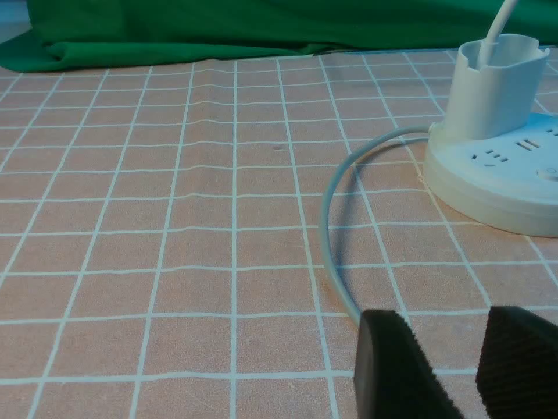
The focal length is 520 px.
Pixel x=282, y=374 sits 27.3 cm from the camera.
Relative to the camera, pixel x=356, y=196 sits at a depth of 39.9 cm.
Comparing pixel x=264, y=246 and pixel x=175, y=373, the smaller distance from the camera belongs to pixel x=175, y=373.
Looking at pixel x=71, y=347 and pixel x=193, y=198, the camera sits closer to pixel x=71, y=347.
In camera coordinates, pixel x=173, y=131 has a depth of 48.3 cm.
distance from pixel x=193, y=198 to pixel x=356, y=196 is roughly 12.4 cm
